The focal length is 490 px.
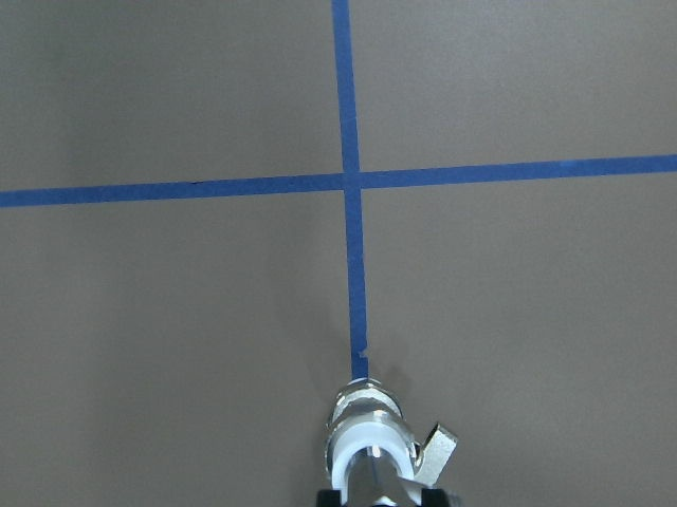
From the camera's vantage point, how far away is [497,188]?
286 millimetres

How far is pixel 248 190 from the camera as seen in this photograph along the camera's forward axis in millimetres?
292

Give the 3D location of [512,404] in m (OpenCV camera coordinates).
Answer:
(0.102, 0.089, 0.286)

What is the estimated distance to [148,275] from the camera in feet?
0.968

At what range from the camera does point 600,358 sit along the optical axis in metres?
0.284

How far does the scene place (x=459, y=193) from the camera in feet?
0.943

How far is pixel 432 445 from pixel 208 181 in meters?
0.192

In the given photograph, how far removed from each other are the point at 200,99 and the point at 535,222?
212mm

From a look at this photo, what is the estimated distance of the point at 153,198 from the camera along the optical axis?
295mm

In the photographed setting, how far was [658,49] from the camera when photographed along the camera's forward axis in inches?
11.16

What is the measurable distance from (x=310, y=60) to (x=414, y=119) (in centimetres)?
7.1

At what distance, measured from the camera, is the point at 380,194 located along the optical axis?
28.9 centimetres

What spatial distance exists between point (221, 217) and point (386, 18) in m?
0.154

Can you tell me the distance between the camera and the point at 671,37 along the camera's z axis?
0.929 ft

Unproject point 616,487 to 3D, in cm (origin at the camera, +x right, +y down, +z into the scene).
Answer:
(16.1, 13.7, 28.3)

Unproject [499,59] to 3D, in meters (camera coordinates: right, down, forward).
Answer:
(0.095, -0.113, 0.287)

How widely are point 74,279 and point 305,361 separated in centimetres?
14.9

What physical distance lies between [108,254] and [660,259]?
327 millimetres
